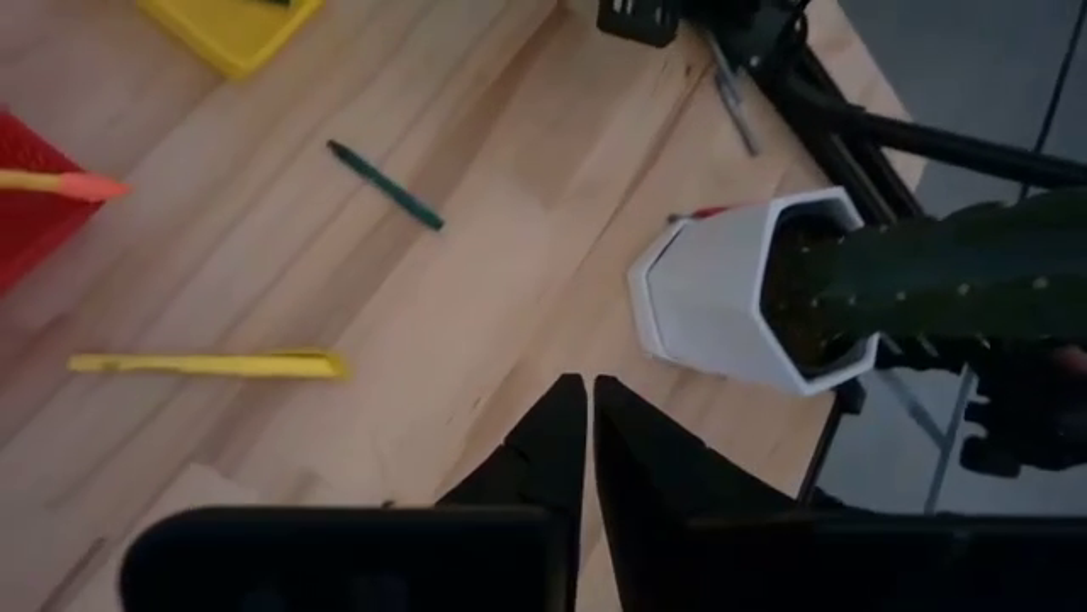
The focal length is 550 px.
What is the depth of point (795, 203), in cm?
35.4
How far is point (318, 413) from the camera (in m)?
0.34
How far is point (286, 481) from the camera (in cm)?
32.6
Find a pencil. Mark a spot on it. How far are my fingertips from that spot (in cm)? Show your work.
Where the fingertips would meet: pixel (598, 407), depth: about 11.0 cm
Pencil: pixel (352, 160), depth: about 35.3 cm
Forward = object depth - fingertip depth = 35.3 - 11.0 = 24.3 cm
Right of the fingertips: about -13.5 cm
Down from the fingertips: about -11.6 cm
Straight-line distance = sqrt(forward^2 + right^2 + down^2) = sqrt(24.3^2 + (-13.5)^2 + (-11.6)^2) = 30.1 cm
